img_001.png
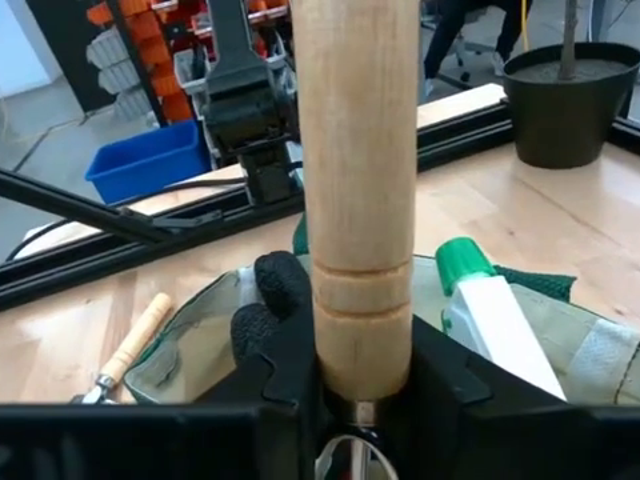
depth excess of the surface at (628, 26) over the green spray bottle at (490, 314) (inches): 119.7
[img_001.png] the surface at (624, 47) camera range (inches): 16.7
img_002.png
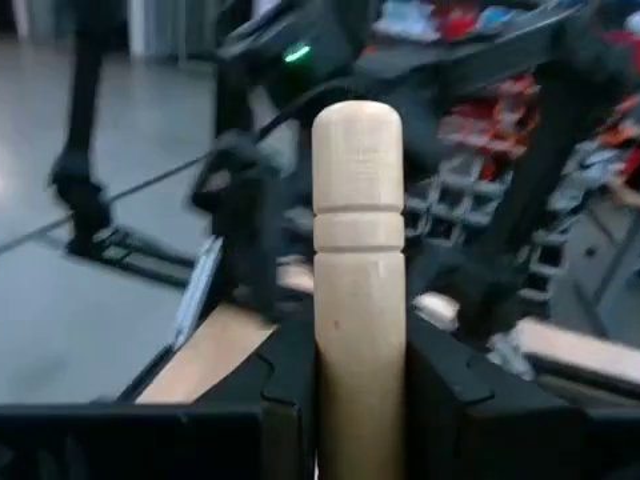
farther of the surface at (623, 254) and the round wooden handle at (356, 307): surface at (623, 254)
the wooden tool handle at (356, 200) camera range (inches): 3.0
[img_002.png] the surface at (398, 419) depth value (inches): 3.0
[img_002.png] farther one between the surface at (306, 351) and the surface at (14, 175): surface at (14, 175)
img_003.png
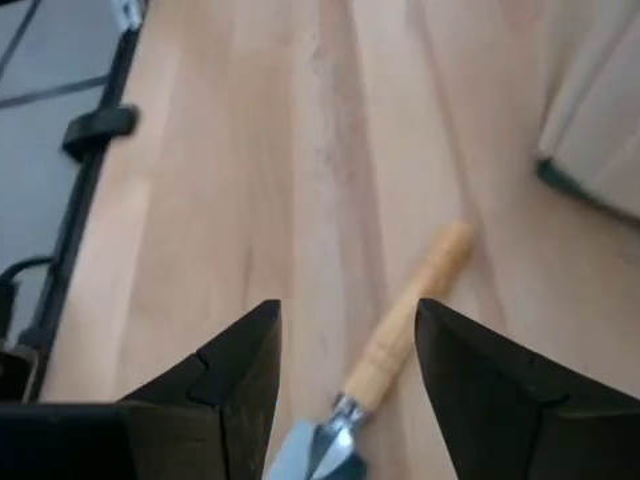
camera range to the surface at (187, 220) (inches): 10.1
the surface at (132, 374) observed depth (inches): 8.5
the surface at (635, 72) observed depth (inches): 5.3
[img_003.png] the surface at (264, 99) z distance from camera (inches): 11.5
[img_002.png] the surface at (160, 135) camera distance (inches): 155.6
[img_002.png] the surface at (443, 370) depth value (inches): 2.6
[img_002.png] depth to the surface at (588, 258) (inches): 116.1
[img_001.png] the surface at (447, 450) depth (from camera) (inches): 2.5
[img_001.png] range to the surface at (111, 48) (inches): 83.7
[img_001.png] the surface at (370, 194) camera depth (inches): 2.5
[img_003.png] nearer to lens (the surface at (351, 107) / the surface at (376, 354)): surface at (376, 354)
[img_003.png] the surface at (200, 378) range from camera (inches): 2.5
